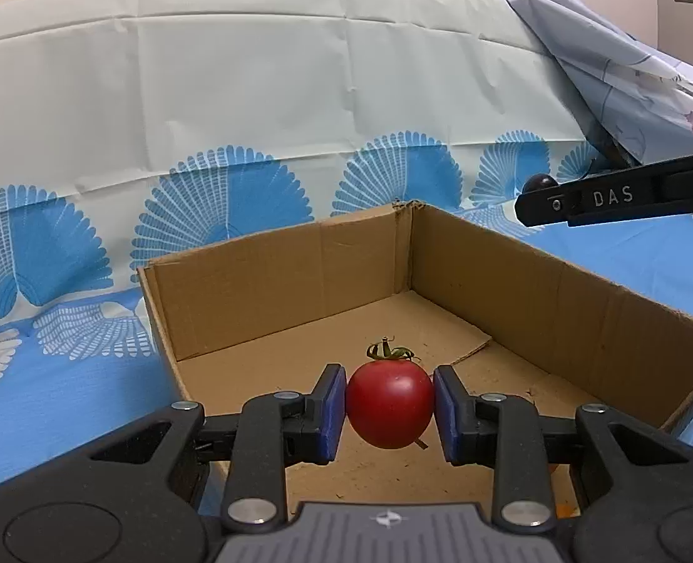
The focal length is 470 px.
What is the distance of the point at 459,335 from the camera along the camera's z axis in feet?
1.401

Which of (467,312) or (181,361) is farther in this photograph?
(467,312)

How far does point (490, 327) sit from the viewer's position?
42.2cm

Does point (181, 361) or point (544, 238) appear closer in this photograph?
point (181, 361)

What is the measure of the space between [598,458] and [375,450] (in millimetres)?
262

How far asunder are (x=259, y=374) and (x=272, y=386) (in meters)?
0.023

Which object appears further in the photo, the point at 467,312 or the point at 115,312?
the point at 115,312

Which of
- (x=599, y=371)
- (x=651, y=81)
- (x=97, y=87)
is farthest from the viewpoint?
(x=651, y=81)

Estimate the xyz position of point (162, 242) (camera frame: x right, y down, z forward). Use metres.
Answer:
(-0.239, -0.049, 0.570)

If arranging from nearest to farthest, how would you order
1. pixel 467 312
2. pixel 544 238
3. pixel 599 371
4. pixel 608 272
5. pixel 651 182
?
pixel 651 182 < pixel 599 371 < pixel 467 312 < pixel 608 272 < pixel 544 238

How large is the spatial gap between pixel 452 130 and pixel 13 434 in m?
0.789

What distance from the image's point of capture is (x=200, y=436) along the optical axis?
92 millimetres

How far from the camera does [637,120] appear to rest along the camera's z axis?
0.864 meters

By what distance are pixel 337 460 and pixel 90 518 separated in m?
0.272

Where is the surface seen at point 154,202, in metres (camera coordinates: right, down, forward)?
(-0.245, -0.097, 0.552)

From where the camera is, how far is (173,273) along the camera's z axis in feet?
1.223

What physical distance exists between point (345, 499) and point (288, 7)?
0.635m

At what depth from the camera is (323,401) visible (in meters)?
0.115

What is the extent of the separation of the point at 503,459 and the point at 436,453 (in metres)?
0.253

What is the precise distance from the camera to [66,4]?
0.445 metres

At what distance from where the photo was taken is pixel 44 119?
461 mm

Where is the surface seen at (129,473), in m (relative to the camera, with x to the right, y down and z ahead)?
(-0.037, 0.032, 0.068)

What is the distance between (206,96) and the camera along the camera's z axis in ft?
1.863
